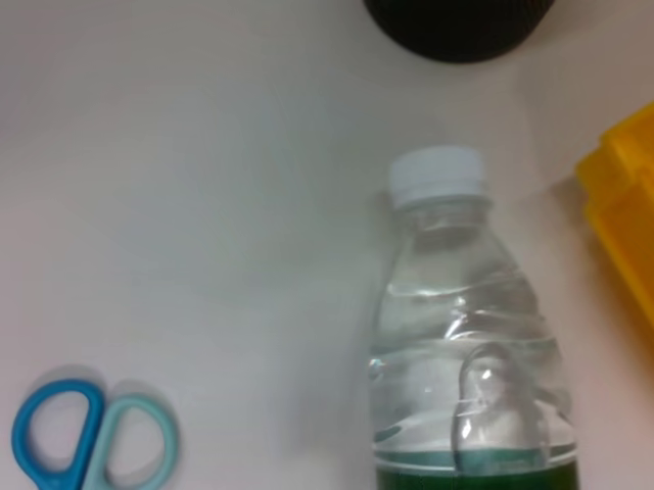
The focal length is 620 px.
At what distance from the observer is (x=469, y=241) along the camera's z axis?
0.677ft

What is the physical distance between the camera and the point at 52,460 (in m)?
0.207

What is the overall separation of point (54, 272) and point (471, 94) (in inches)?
6.60

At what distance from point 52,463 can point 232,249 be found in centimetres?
9.2

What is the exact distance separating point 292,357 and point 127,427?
0.060 m

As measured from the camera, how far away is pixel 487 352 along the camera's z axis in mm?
190

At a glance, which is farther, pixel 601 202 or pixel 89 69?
pixel 89 69

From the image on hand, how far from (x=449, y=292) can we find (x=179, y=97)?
12.3 cm

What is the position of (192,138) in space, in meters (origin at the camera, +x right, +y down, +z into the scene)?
(-0.052, -0.040, 0.231)

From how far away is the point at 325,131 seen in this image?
235mm

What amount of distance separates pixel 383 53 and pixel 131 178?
0.107m

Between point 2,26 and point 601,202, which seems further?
point 2,26

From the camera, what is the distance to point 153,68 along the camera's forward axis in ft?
0.770

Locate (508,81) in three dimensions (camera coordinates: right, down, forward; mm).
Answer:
(69, -65, 245)

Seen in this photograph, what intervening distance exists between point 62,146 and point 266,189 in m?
0.075

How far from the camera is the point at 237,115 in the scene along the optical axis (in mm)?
234

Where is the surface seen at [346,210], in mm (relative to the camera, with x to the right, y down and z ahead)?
(5, -13, 230)

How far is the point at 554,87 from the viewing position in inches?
9.69

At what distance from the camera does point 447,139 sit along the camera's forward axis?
0.238 metres

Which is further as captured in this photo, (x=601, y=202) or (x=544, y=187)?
(x=544, y=187)

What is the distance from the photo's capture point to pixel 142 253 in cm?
22.1
